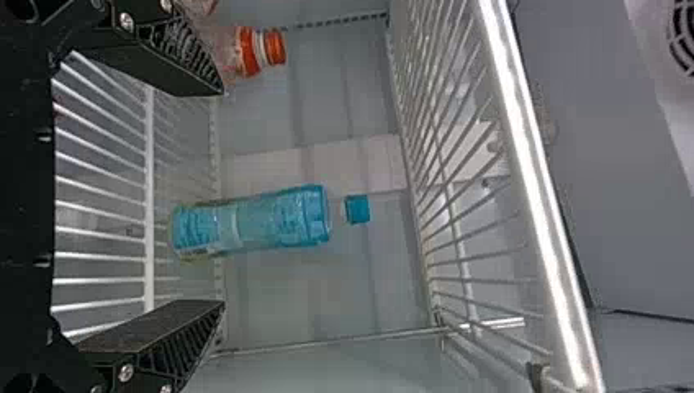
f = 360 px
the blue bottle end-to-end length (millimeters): 160
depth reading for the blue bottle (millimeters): 358
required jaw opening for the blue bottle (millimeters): 56
